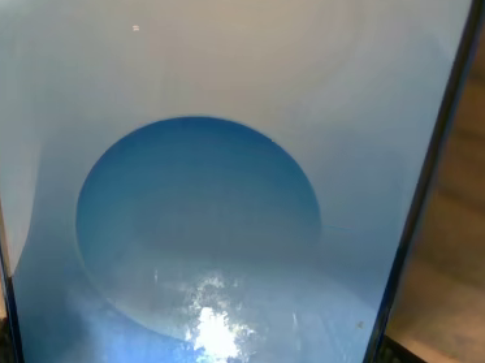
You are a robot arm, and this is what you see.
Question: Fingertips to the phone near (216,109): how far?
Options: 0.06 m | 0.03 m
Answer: 0.06 m

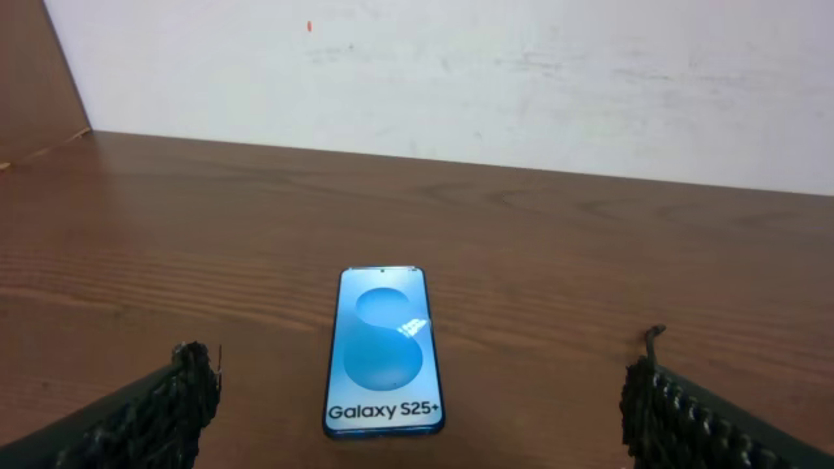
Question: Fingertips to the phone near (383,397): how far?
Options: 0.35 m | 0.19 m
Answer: 0.19 m

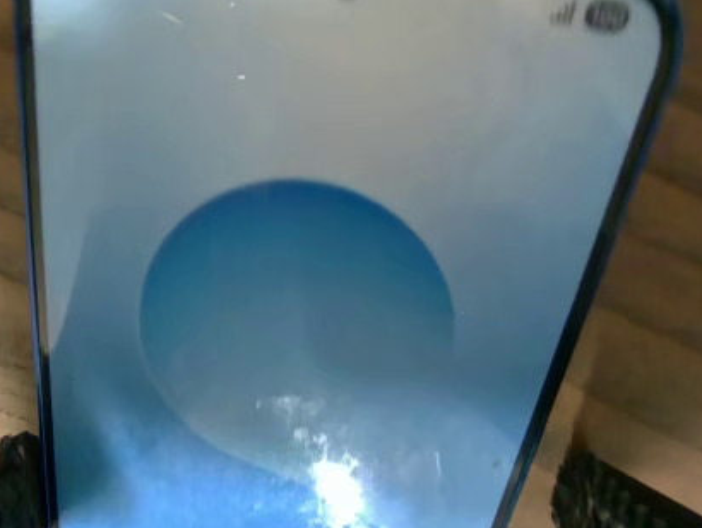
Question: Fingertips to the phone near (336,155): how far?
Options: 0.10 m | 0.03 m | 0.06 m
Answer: 0.06 m

